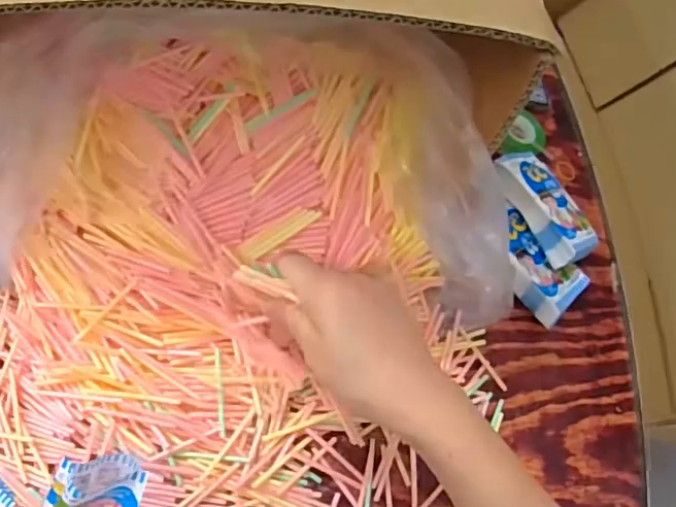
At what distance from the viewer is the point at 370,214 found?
1.585 ft

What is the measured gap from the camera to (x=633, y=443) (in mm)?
521

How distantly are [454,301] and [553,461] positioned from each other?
0.504ft

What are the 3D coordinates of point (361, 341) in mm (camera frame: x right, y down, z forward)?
(13, 47, 343)

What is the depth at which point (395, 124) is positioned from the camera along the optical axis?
48.0 cm

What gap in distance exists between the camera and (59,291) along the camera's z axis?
407 mm

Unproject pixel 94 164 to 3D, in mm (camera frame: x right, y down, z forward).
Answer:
(-163, -66, 418)

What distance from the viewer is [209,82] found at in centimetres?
46.1

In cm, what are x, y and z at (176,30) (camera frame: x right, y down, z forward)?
(-10.7, -16.7, 44.1)

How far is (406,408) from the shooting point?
12.92 inches

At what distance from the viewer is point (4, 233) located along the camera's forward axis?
1.288ft

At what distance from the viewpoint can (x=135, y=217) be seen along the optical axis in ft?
1.40

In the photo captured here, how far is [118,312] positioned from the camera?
0.41m
